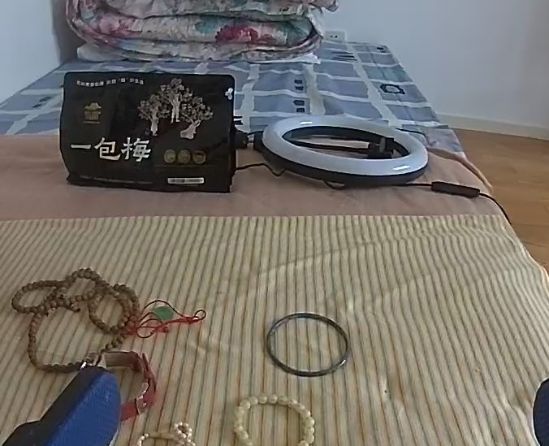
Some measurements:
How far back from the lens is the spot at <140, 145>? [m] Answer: 0.626 m.
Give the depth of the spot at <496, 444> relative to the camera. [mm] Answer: 319 mm.
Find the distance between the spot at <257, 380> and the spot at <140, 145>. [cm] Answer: 36.9 cm.
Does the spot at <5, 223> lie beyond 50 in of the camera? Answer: No.
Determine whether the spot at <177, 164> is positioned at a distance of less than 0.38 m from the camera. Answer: No.
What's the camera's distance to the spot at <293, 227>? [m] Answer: 0.572 m.
